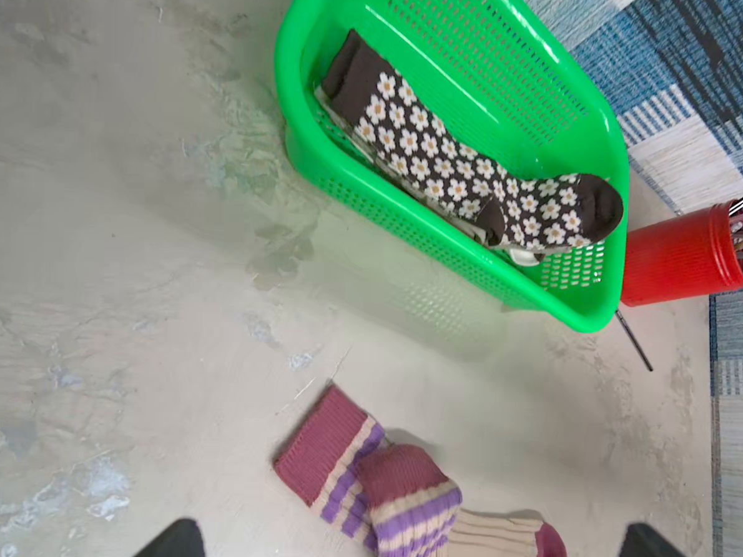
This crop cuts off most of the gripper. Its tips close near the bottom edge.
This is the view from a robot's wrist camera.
### Relative move from jaws to the sock at (508, 555) in centimetres?
8.1 right, 29.7 down, 19.8 forward

